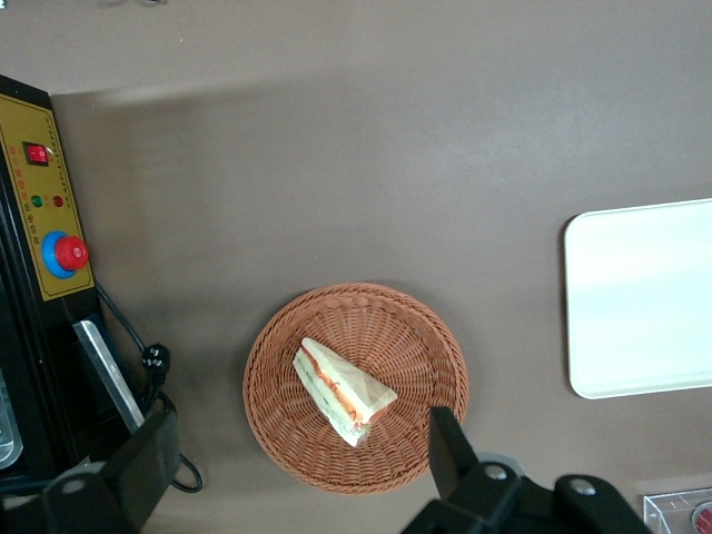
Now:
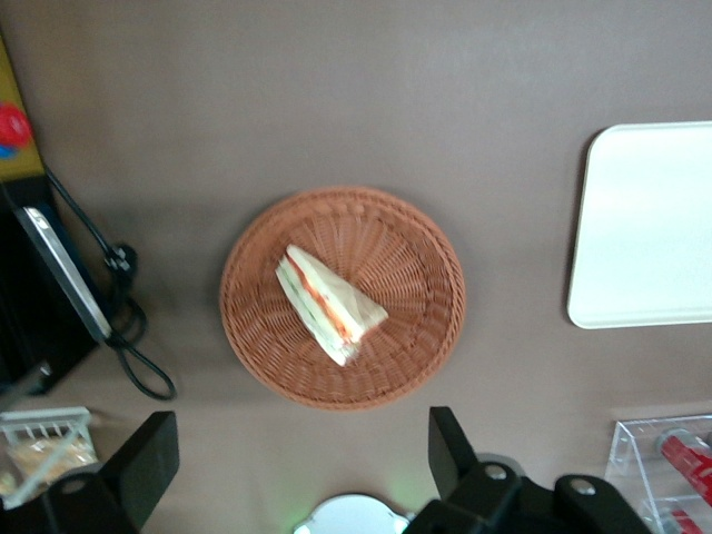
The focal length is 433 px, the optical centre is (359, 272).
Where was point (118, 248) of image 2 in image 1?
[153, 348]
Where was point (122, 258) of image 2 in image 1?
[157, 356]
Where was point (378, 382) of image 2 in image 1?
[394, 462]
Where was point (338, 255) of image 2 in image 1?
[348, 343]
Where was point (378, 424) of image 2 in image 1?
[399, 508]
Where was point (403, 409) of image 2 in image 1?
[422, 491]
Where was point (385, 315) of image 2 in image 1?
[395, 397]
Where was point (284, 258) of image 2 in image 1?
[299, 349]
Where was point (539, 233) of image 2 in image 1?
[531, 311]
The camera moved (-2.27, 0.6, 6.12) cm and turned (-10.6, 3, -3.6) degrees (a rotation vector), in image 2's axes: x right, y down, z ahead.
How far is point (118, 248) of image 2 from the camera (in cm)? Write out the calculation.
Match in image 1: (153, 348)
Lens distortion: small
With the camera's turn undone = (153, 348) rotated by (10.6, -3, 3.6) degrees = (125, 254)
Shift in x = 125 − 118 = 7 px, too small to triangulate
Estimated depth ≈ 52.1 cm
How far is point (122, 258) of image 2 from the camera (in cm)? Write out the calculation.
Match in image 1: (157, 356)
Lens distortion: small
With the camera's turn undone = (157, 356) rotated by (10.6, -3, 3.6) degrees = (130, 262)
Shift in x = 130 − 122 = 8 px, too small to triangulate
Estimated depth ≈ 51.7 cm
